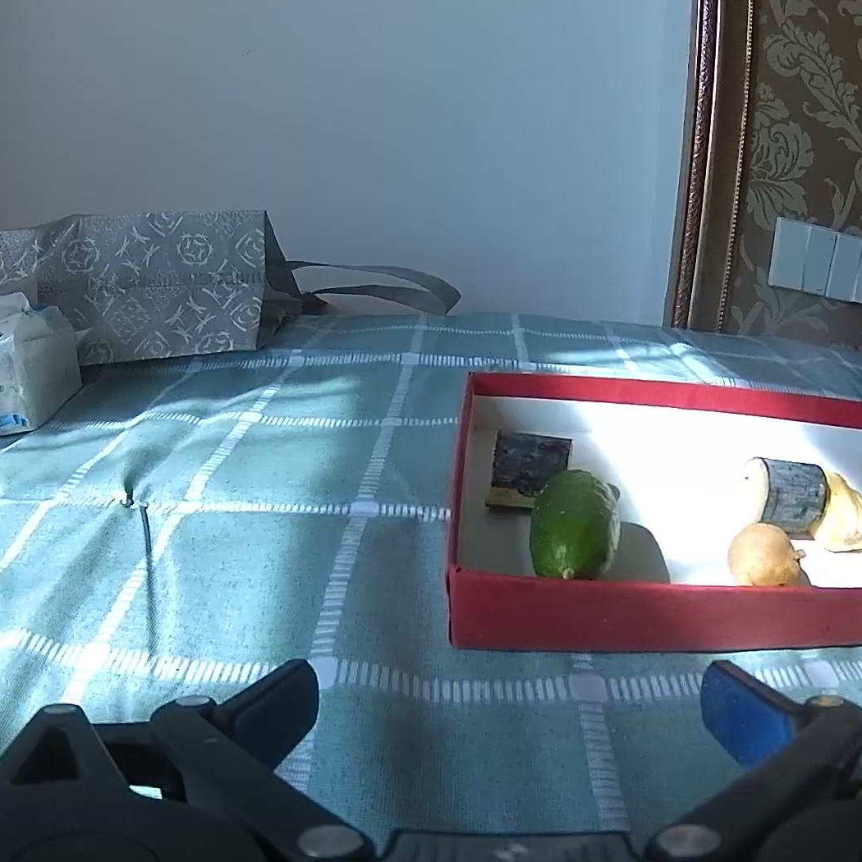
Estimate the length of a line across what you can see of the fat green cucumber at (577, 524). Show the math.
Physical span ≈ 3.3 cm
Edges: (529, 524), (620, 524)
Span in the image = 620 - 529 = 91 px
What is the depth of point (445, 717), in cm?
18.0
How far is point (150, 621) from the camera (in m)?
0.199
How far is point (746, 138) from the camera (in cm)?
57.2
